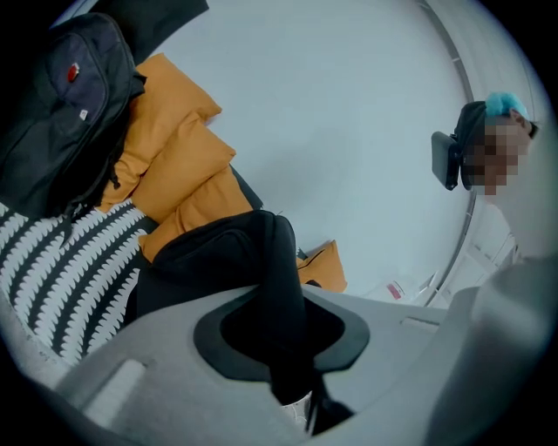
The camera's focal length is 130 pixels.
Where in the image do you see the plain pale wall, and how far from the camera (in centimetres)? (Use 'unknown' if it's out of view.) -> <349, 113>, 49.2 centimetres
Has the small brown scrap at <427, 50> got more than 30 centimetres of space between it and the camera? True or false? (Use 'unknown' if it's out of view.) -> unknown
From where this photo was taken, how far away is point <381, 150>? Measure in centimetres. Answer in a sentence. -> Point <381, 150> sits about 58.1 centimetres away.
